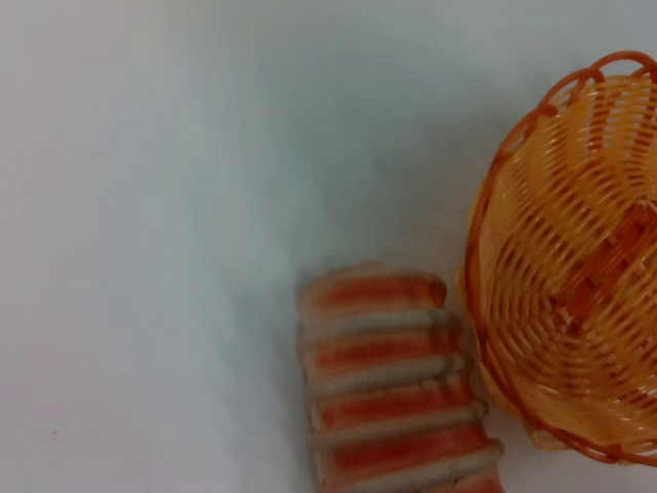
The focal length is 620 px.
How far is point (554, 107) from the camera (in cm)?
23.4
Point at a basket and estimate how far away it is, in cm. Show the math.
Position in the image: (559, 271)
Edge pixels: (558, 82), (558, 447)
Size in pixels = 447 - 82 = 365 px
Actual size ≈ 13.4 cm
Depth = focal length × actual size / size in pixels = 620 × 13.4 / 365 = 22.8 cm
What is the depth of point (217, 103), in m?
0.250
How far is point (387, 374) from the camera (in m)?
0.189
